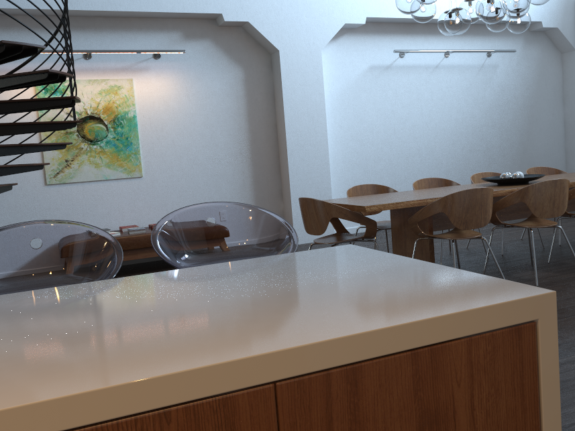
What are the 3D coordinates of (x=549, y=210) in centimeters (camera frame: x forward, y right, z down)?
(473, 212, -4)

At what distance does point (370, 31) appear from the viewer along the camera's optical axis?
333 inches

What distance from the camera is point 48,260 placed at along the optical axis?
211cm

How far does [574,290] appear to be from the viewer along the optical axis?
4.44 metres

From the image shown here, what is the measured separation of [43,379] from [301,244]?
701 centimetres

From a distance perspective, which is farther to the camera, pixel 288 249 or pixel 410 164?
pixel 410 164

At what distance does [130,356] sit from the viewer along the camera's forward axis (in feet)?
3.32

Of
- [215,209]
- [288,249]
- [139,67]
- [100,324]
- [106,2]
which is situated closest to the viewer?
[100,324]

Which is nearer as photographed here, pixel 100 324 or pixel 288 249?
pixel 100 324

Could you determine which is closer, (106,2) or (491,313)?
(491,313)

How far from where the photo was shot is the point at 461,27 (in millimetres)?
5234

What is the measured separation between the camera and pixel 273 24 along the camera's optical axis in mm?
7602

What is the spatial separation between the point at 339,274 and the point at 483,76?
8566 mm

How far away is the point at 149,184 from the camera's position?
24.5ft

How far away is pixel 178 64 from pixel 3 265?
5.84m

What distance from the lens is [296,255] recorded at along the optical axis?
1.88 m

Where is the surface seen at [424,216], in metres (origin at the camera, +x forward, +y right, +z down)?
(4.58, 1.06, 0.01)

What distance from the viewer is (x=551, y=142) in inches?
387

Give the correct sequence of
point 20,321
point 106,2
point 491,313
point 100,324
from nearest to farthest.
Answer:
point 491,313 → point 100,324 → point 20,321 → point 106,2

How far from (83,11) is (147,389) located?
6.81 metres

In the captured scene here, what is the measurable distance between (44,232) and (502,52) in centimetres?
880

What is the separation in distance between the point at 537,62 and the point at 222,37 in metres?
5.33

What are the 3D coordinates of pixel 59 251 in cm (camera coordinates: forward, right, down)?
(212, -80, 12)
